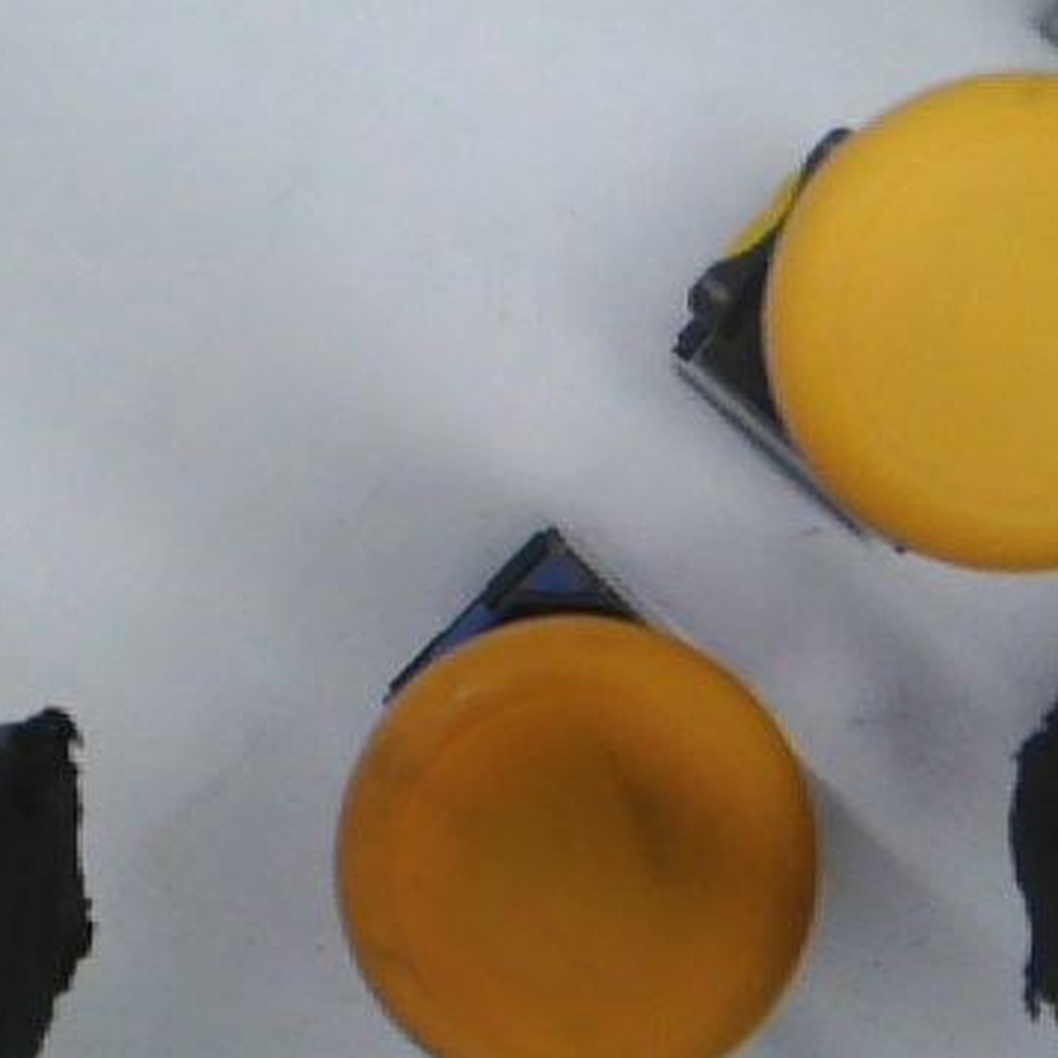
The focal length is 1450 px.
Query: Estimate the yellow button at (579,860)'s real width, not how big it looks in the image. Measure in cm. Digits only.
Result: 3.8
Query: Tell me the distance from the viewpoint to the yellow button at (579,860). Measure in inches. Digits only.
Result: 4.4
